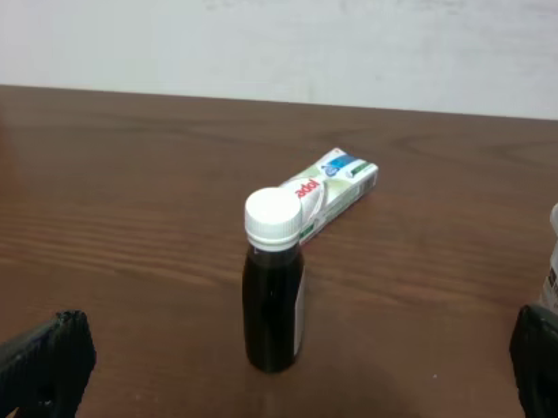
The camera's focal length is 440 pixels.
The physical width of the white cap comes out to three centimetres.
The width across the dark bottle works out to three centimetres.
